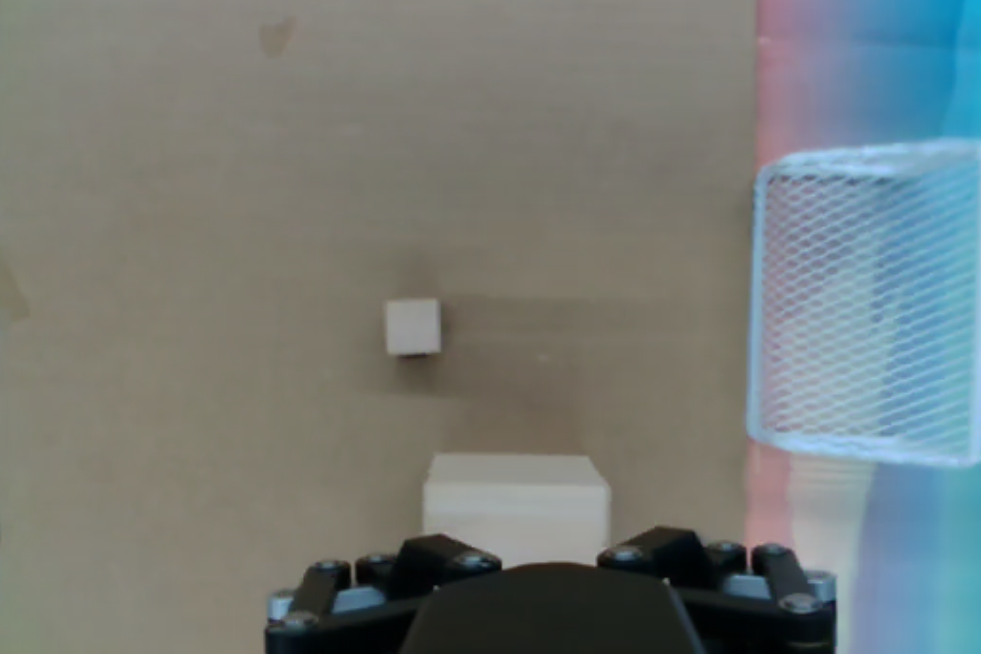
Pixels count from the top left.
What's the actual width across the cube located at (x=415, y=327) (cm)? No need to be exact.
2 cm
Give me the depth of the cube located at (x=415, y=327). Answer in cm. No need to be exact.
32 cm
